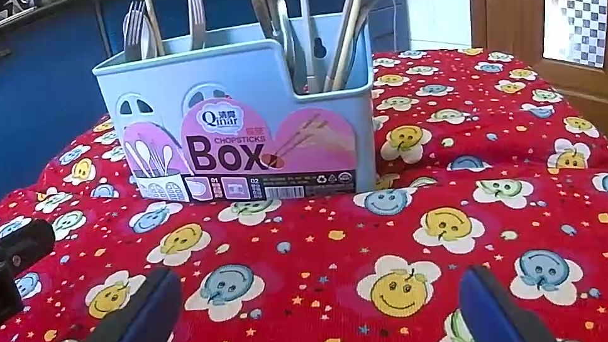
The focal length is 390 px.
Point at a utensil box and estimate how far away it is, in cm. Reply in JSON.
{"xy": [214, 122], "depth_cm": 23.3}
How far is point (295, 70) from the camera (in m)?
0.270
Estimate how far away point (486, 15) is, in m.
1.332
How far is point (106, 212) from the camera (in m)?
0.267
